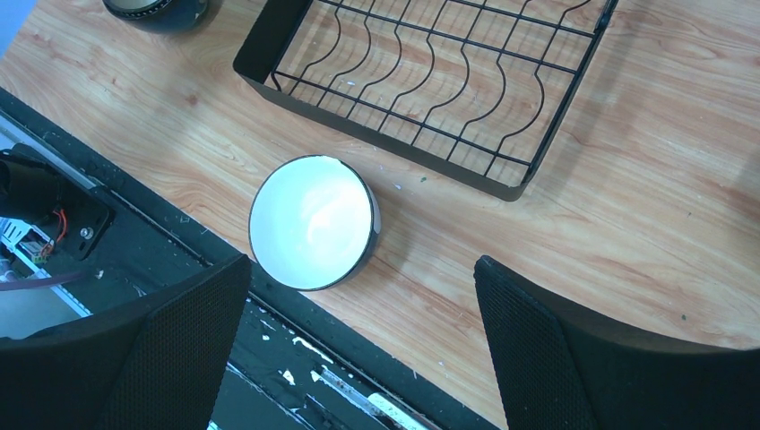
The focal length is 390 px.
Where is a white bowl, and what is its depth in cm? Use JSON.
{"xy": [315, 212], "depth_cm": 35.8}
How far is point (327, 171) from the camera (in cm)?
34.0
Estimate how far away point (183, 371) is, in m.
0.099
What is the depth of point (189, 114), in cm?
45.4
